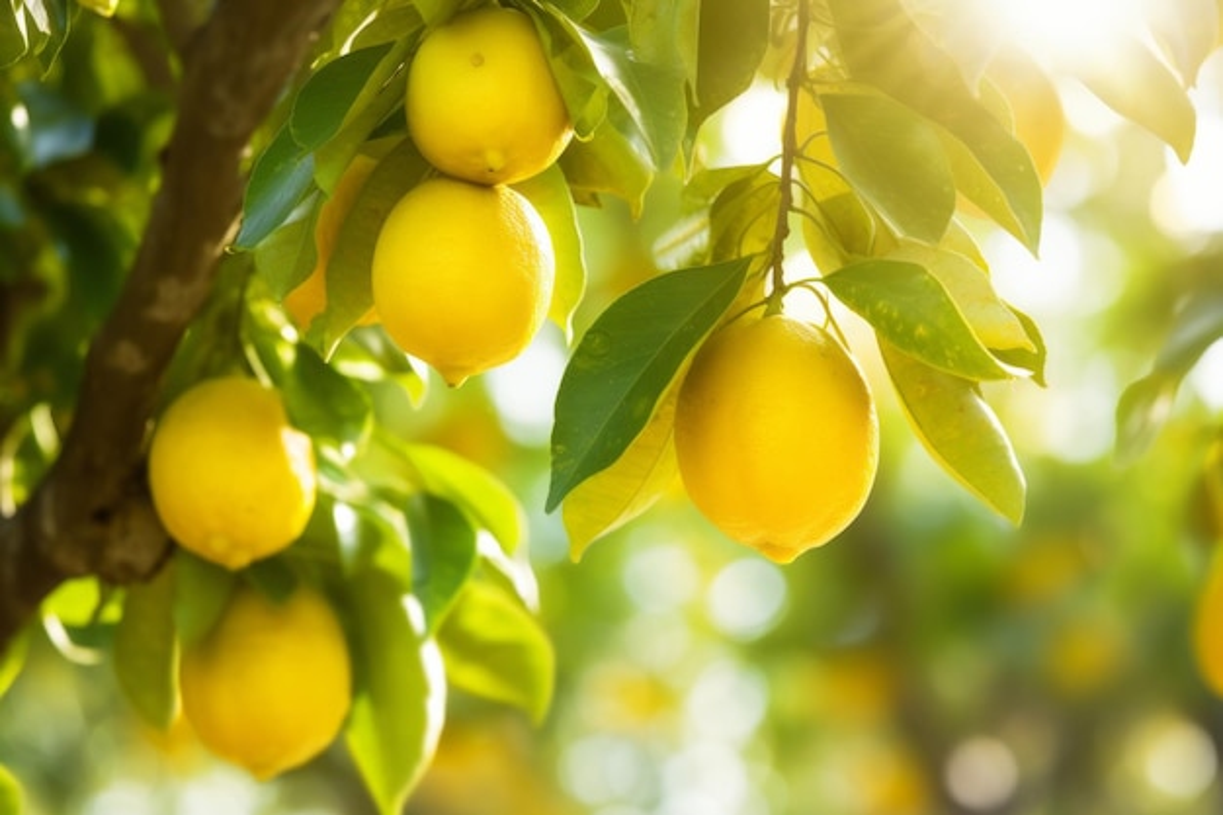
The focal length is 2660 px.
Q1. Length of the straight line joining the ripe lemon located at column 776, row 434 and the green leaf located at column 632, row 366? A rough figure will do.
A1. around 58 millimeters

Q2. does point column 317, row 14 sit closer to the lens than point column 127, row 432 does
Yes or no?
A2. yes

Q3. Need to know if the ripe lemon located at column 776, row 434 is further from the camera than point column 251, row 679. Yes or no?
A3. no

